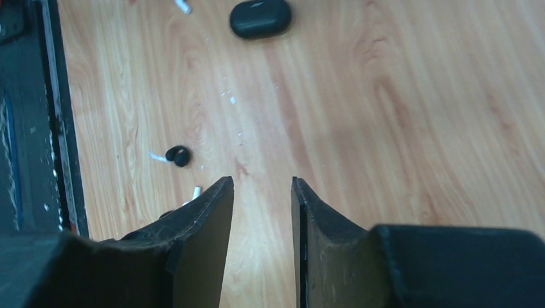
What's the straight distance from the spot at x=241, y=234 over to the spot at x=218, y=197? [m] 0.177 m
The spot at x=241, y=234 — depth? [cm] 27.9 cm
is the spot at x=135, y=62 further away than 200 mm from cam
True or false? True
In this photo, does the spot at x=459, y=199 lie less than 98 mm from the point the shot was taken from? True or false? False
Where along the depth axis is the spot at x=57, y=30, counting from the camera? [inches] 14.7 in
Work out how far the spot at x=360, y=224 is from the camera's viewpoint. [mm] 254 mm
